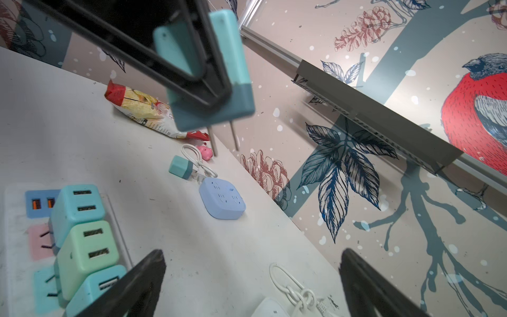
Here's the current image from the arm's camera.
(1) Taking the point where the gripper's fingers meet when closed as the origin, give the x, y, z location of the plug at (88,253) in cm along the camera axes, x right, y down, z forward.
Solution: (-12.3, 1.9, 4.0)
